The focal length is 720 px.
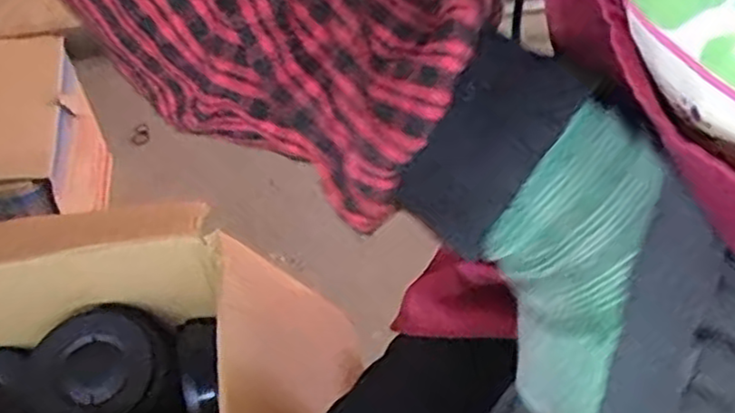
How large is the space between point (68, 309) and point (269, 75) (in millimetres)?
571

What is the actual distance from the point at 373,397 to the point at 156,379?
0.298 metres

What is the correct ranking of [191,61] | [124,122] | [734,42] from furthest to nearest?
[124,122], [191,61], [734,42]

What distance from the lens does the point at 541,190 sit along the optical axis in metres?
0.199

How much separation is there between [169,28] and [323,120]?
0.196 feet

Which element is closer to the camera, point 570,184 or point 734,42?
point 734,42

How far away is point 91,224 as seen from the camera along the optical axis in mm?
845

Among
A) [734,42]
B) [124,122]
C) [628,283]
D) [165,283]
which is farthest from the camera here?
[124,122]

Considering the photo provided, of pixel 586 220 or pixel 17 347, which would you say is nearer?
pixel 586 220

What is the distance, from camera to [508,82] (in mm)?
202

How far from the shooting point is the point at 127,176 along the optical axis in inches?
61.34

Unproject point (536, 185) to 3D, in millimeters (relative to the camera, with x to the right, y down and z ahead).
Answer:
(46, -6, 198)

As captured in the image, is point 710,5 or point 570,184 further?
point 570,184

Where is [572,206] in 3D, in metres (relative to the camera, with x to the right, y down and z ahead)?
(0.055, 0.000, 0.199)

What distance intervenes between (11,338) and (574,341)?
65.6 cm

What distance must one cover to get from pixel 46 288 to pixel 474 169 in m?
0.584

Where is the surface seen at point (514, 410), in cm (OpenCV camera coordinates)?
(6.4, 9.0, 32.0)

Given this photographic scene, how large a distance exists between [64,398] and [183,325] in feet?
0.484

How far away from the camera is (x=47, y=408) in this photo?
612 millimetres

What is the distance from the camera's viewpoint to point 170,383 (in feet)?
2.156

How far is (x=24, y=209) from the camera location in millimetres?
1271

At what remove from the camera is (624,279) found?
19.7 cm

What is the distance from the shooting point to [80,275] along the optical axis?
2.185 ft
